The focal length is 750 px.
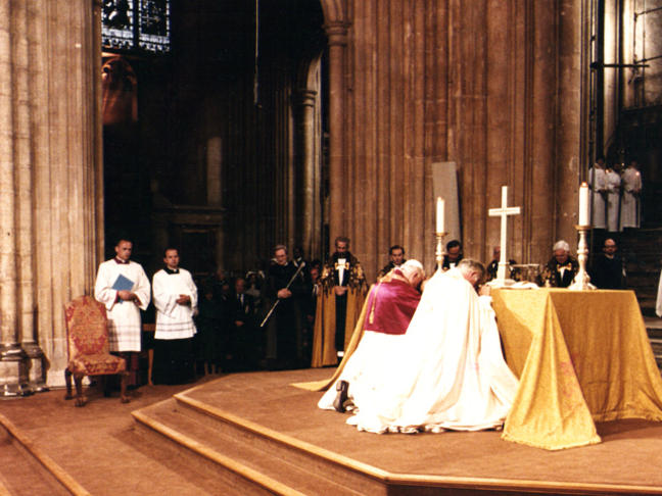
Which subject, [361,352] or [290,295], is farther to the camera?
[290,295]

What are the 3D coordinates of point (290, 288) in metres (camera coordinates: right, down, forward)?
(-0.53, 0.53, 9.78)

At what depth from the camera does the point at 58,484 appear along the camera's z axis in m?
5.17

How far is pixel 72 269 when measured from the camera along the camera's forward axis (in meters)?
8.45

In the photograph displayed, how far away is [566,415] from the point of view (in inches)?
188

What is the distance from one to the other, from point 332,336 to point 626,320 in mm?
4826

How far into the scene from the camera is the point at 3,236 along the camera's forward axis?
813 centimetres

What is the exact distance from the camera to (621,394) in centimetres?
548

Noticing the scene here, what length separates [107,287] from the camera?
820cm

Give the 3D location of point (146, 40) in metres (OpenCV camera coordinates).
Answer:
(-4.03, -4.55, 16.42)

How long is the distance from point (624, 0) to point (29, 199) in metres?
12.5

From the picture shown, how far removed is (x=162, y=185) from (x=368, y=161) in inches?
275

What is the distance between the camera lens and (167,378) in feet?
28.0

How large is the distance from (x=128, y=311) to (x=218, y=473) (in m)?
3.46

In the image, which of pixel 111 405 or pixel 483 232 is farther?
pixel 483 232

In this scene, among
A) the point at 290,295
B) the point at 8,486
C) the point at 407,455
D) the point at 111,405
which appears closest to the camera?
the point at 407,455

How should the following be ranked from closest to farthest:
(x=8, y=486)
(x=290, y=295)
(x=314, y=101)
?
(x=8, y=486), (x=290, y=295), (x=314, y=101)

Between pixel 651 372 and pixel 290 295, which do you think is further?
pixel 290 295

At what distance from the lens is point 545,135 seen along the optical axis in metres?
9.64

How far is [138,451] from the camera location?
233 inches

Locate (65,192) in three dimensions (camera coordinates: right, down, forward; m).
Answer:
(-3.00, -0.63, 8.48)

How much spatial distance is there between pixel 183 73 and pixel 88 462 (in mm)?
12039

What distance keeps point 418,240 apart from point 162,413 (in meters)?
4.88
